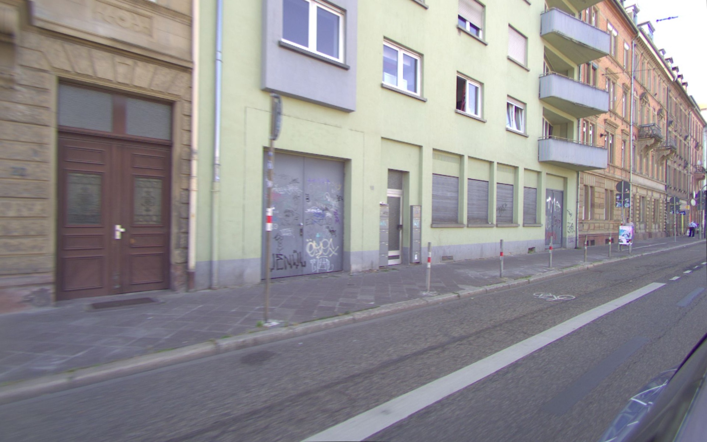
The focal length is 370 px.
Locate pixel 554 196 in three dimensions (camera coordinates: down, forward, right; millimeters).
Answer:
(-953, 17925, 10090)

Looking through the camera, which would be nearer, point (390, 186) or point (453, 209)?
point (390, 186)

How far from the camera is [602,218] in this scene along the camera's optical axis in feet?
72.1

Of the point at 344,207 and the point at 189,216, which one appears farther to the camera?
the point at 344,207

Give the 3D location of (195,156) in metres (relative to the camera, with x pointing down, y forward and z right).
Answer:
(-1.06, 6.72, -2.82)

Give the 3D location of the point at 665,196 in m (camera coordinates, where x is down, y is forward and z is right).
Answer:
(-1.77, 33.59, 29.15)

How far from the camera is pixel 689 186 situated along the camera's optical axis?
138 feet

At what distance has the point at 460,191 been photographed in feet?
41.6

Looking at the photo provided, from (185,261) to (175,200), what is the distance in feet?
3.57

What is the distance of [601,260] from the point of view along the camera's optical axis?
13.1 m

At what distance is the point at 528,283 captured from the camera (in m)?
8.94

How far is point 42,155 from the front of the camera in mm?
5393

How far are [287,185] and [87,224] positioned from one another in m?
3.83

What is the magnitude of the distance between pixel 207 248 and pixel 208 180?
1.26 meters

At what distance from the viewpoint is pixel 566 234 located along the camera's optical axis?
18729 mm

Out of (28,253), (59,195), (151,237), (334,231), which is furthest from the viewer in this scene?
(334,231)

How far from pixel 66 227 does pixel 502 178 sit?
45.5ft

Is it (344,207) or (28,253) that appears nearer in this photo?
(28,253)

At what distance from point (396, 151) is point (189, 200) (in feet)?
19.3

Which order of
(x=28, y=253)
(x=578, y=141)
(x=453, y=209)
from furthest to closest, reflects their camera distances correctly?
(x=578, y=141) > (x=453, y=209) > (x=28, y=253)

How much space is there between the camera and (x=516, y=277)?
924 centimetres

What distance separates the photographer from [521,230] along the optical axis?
15.3 metres

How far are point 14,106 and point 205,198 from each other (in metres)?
2.95
